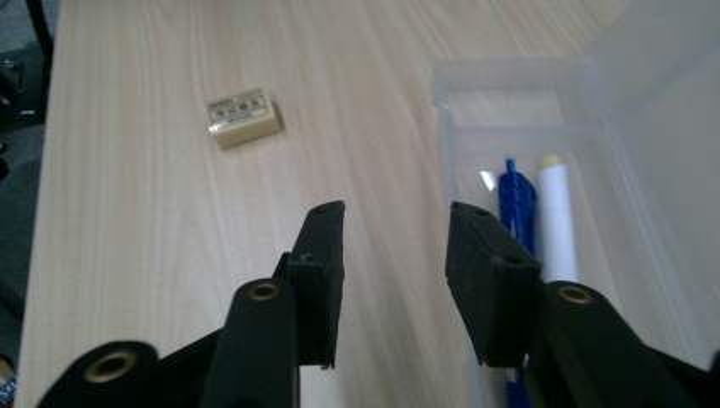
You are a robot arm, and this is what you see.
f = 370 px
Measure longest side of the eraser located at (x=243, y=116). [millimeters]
About 32 mm
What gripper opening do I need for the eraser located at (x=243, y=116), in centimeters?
About 2.2 cm
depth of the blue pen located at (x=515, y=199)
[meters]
About 0.160 m
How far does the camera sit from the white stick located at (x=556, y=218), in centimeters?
About 15.5 cm
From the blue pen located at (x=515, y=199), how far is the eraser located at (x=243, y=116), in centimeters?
About 13.2 cm
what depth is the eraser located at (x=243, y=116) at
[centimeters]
About 18.0 cm
